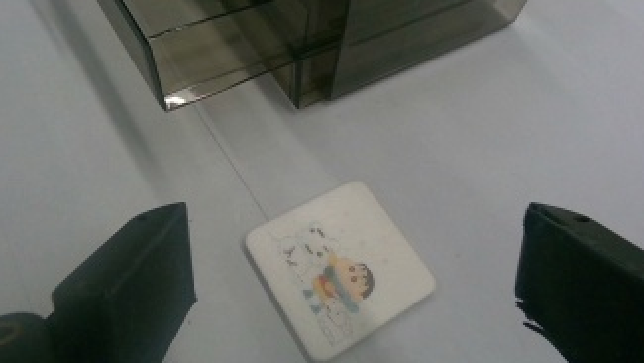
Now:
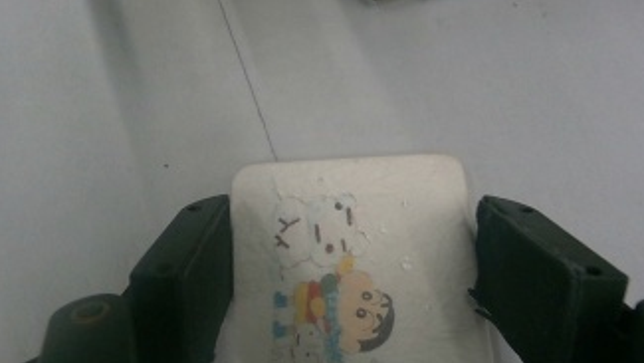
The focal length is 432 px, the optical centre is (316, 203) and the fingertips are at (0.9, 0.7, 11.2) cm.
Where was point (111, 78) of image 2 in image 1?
[143, 174]
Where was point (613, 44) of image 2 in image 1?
[435, 116]
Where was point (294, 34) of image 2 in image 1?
[254, 135]
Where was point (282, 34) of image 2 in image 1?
[247, 136]
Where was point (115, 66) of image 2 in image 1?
[144, 167]
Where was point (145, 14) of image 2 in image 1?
[158, 135]
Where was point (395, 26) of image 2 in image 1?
[313, 122]
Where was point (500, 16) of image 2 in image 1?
[371, 109]
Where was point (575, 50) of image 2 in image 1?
[416, 122]
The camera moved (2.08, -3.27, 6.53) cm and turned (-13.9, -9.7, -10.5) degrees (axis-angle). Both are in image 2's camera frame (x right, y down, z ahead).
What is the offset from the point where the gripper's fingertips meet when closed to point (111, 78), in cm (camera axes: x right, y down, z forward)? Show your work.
In image 1: (143, 174)
Lens distortion: small
Without the rotation = (143, 174) rotated by (13.9, 9.7, 10.5) degrees = (234, 44)
Shift in x = 234 - 111 = 123 px
Pixels from centre = 234 - 316 = -82 px
Depth = (focal length × move right - pixels from centre × move ahead) / shift = (432 × 2.08 - (-82) × 6.53) / 123 = (898.56 - (-535.46)) / 123 = 1434.02 / 123 = 11.7 cm
Right of the camera = (x - centre x) × depth / focal length = (111 - 316) × 11.7 / 432 = -5.6 cm
Down from the camera = (y - centre y) × depth / focal length = (78 - 203) × 11.7 / 432 = -3.4 cm
Offset = (right, down, depth) - fingertips = (-5.6, -3.4, 11.7) - (0.9, 0.7, 11.2) = (-6.5, -4.1, 0.5) cm
Is that point where the fingertips would close? no
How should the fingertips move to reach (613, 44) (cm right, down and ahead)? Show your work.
In image 1: (435, 116)
Lens distortion: small
Without the rotation = (435, 116) rotated by (13.9, 9.7, 10.5) degrees = (559, 24)
Shift in x = 559 - 613 = -54 px
Pixels from centre = 559 - 316 = 243 px
Depth = (focal length × move right - pixels from centre × move ahead) / shift = (432 × 2.08 - 243 × 6.53) / (-54) = (898.56 - 1586.79) / (-54) = -688.23 / (-54) = 12.7 cm
Right of the camera = (x - centre x) × depth / focal length = (613 - 316) × 12.7 / 432 = 8.7 cm
Down from the camera = (y - centre y) × depth / focal length = (44 - 203) × 12.7 / 432 = -4.7 cm
Offset = (right, down, depth) - fingertips = (8.7, -4.7, 12.7) - (0.9, 0.7, 11.2) = (7.8, -5.4, 1.5) cm
Is that point where the fingertips would close? no
